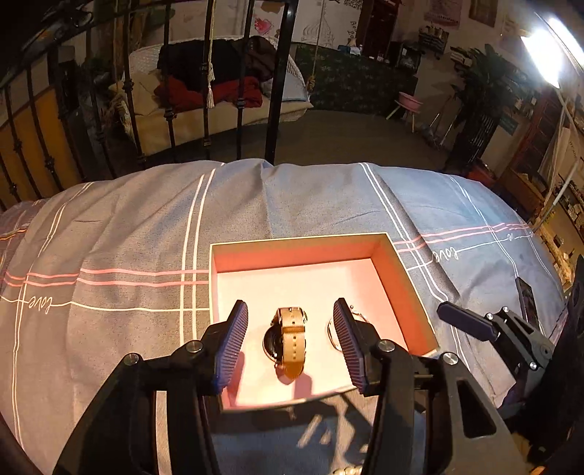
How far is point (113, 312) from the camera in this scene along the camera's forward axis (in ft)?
0.58

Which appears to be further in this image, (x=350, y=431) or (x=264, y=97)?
(x=264, y=97)

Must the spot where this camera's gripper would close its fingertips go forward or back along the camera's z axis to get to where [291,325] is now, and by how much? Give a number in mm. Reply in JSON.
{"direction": "forward", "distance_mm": 27}

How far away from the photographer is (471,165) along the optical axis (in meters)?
1.84

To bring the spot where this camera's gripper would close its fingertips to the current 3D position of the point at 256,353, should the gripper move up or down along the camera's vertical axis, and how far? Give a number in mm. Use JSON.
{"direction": "down", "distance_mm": 66}

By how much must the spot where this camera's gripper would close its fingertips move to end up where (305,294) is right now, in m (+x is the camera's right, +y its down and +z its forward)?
(0.015, 0.017, 0.109)

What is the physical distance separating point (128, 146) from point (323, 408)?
1.67 metres

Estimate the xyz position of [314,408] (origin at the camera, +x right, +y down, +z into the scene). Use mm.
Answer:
(21, 145, 162)

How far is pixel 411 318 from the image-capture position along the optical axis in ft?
0.68

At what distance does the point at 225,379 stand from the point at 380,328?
20.2cm

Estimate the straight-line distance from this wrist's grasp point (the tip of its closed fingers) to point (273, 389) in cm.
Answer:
10.6

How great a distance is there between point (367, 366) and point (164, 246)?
0.25 meters

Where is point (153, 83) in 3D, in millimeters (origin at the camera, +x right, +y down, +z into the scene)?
(-810, -953, 857)

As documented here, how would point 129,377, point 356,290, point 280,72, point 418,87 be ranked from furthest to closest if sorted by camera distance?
point 418,87
point 280,72
point 356,290
point 129,377

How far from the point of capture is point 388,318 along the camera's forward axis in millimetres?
233

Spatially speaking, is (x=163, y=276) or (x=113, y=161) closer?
(x=163, y=276)

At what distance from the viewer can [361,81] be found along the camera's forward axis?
1.92 m

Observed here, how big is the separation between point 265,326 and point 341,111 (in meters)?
2.60

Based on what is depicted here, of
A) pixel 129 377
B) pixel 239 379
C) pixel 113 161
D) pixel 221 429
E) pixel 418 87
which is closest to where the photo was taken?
pixel 129 377

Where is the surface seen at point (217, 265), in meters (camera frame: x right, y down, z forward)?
(-0.078, 0.020, 0.227)

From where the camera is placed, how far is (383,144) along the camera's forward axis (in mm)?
1782

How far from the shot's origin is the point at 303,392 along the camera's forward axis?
17.6 centimetres

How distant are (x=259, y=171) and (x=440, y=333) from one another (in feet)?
1.17

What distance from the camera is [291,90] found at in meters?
1.10

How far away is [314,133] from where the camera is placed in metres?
1.66

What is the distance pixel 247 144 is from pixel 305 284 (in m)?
1.36
